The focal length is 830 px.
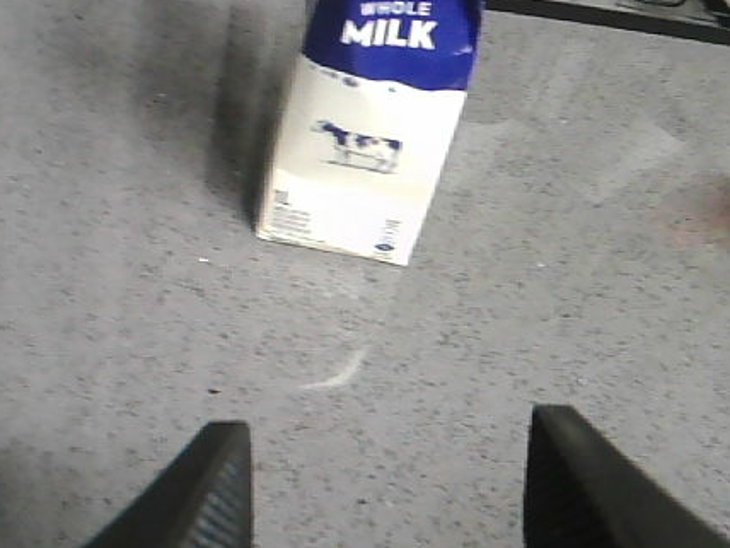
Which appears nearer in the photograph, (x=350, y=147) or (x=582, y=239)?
(x=350, y=147)

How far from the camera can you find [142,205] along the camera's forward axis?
0.393 m

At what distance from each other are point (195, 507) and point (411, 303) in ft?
0.988

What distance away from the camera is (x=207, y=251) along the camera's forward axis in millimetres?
383

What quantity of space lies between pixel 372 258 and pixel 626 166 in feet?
0.642

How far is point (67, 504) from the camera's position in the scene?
29.6 cm

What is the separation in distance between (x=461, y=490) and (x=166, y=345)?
5.19 inches

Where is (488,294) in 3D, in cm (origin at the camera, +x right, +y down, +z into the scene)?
(6.1, 1.0, 40.7)

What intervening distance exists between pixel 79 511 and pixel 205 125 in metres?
0.215

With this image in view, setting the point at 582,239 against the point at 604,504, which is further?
the point at 582,239

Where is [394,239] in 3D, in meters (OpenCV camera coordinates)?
(0.014, -0.016, 0.392)

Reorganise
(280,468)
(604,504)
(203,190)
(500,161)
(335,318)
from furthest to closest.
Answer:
(500,161), (203,190), (335,318), (280,468), (604,504)

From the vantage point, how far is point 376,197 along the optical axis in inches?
14.60

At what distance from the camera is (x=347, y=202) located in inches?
14.71

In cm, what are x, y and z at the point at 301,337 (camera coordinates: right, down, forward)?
(-2.7, 2.7, 36.3)

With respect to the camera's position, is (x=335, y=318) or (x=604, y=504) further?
(x=335, y=318)

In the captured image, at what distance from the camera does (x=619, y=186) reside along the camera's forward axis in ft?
1.600

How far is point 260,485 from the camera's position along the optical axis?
31.4 cm

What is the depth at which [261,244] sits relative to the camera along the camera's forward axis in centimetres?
39.3

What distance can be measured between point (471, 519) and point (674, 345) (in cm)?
15.3

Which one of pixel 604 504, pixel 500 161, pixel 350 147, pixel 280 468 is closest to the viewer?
pixel 604 504

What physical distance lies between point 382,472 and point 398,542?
28 mm

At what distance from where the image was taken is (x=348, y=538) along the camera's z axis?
0.308 meters
